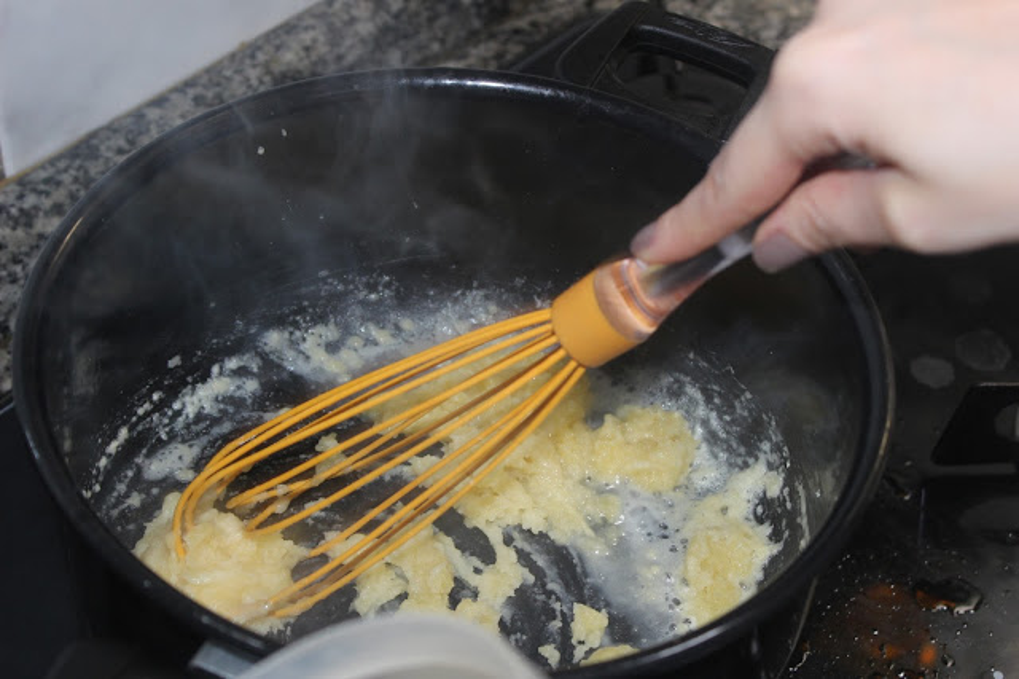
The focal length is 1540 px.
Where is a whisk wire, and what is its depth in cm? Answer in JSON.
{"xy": [341, 415], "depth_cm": 41.4}
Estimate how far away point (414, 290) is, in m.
0.503
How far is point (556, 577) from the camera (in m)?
0.448
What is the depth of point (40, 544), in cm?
43.7
